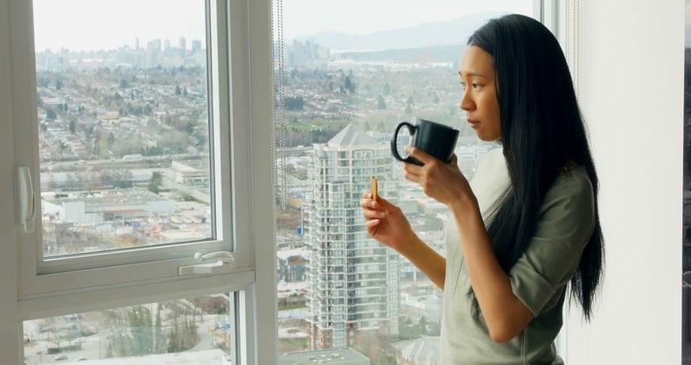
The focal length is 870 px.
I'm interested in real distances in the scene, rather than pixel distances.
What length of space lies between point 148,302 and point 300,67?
71cm

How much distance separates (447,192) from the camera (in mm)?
1487

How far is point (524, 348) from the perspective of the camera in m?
1.46

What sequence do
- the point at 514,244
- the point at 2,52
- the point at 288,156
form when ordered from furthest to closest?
the point at 288,156, the point at 2,52, the point at 514,244

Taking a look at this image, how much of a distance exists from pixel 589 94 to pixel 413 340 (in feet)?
2.99

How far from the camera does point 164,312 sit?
2178 millimetres

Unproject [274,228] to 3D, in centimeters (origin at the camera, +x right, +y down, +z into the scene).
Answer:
(-18, 12, 226)

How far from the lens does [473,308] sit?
149cm

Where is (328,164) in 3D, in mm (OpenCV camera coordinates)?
(-45, -49, 2354)

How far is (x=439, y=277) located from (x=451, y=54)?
99 cm

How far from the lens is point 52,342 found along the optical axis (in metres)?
2.05

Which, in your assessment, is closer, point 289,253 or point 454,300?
point 454,300

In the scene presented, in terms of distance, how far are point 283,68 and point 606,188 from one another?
40.3 inches

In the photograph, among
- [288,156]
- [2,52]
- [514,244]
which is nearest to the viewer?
[514,244]

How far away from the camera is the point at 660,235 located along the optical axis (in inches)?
91.6

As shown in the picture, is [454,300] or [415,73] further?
[415,73]

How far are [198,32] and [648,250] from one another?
4.39 feet

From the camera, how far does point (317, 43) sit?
234 cm

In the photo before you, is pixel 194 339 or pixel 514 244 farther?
pixel 194 339

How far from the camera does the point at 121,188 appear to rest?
6.93 ft

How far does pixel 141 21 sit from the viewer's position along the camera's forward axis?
2124 mm

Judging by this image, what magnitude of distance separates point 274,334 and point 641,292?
1033 mm

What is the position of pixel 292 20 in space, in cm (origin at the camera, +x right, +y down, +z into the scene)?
(-14, -42, 229)
